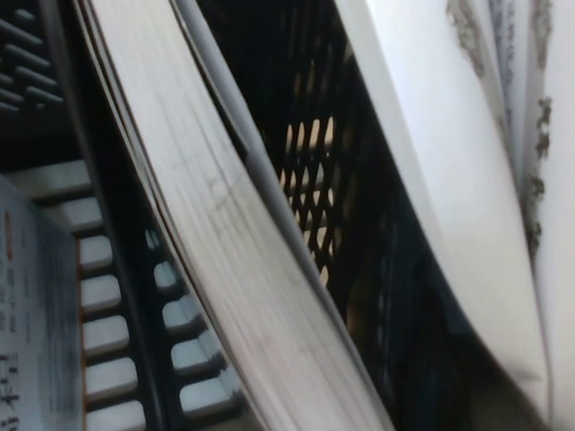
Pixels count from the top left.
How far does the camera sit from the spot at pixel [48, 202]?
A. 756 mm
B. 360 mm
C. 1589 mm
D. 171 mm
B.
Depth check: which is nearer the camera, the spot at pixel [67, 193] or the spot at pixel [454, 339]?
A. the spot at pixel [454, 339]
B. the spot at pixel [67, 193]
A.
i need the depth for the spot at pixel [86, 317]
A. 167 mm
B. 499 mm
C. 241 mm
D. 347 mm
D.
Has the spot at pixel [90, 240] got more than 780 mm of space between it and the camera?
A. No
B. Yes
A.
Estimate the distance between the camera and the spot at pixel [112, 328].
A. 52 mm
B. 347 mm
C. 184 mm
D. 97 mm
B.
